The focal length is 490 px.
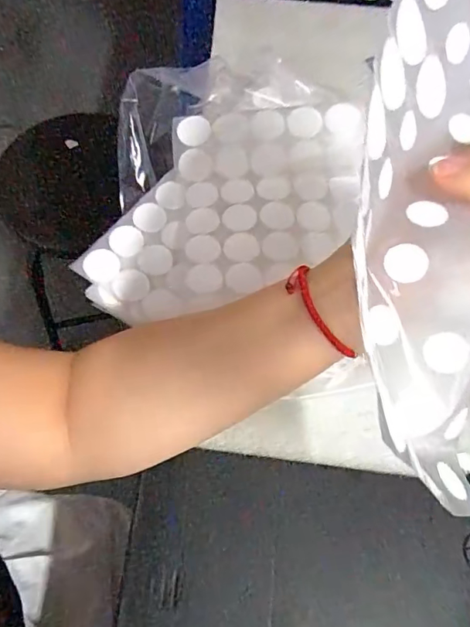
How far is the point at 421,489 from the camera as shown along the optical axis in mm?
356

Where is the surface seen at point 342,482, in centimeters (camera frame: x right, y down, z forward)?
(7.3, 11.9, 35.7)

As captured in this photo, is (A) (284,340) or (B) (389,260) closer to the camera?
(B) (389,260)

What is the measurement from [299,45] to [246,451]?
0.508 m

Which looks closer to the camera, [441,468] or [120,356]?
[441,468]

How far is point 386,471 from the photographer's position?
0.365 meters

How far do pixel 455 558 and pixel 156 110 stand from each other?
44.8cm

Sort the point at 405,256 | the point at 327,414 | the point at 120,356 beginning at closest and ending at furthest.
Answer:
the point at 405,256 < the point at 120,356 < the point at 327,414

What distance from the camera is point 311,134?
42.3 cm

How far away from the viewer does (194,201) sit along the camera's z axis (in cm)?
43.1

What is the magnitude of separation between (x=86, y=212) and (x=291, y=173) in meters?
0.205

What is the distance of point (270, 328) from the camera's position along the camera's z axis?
0.296 meters

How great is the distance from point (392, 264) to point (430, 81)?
9.7 cm

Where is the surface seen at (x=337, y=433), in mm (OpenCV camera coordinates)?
(72, 87, 369)

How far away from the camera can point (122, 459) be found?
13.20 inches

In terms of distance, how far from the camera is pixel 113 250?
1.335 feet

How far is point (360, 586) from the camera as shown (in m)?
0.332

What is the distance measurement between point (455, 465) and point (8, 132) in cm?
40.2

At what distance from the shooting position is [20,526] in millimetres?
497

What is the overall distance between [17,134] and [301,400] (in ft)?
1.047

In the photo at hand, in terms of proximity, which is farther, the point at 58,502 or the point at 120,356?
the point at 58,502

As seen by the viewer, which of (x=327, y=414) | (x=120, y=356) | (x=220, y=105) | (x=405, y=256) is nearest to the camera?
(x=405, y=256)

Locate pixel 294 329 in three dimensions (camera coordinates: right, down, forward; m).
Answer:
(0.033, 0.009, 0.292)
